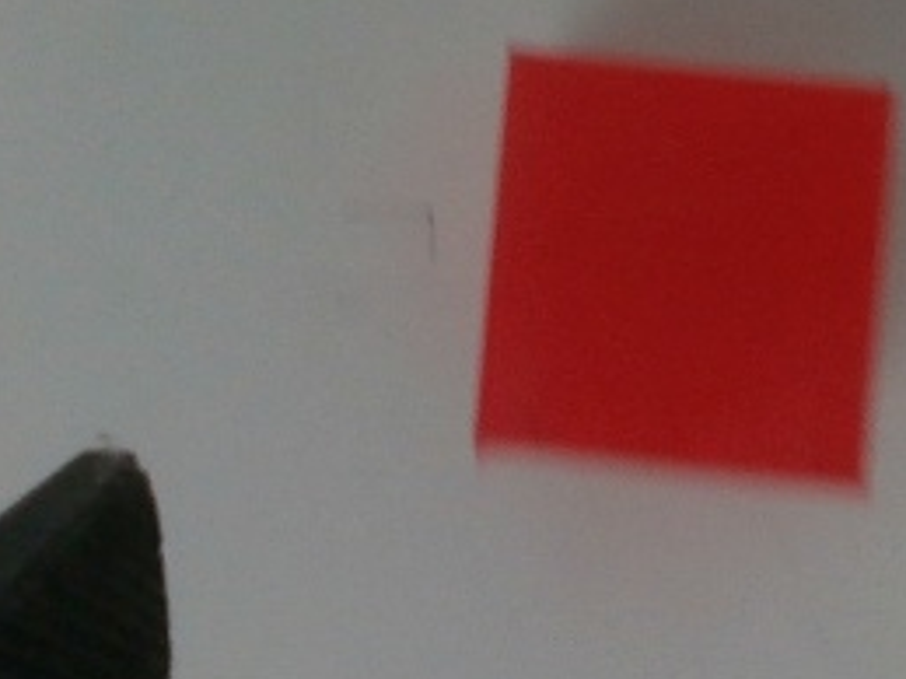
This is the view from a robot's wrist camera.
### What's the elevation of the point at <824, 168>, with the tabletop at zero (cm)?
Around 4.5 cm.

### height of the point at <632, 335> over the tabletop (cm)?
Around 4.6 cm.

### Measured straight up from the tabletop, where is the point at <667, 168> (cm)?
Around 4.5 cm.

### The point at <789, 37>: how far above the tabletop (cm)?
Around 0.0 cm.

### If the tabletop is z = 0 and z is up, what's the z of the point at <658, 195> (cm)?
Around 4.5 cm.

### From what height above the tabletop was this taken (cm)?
Around 24.7 cm.

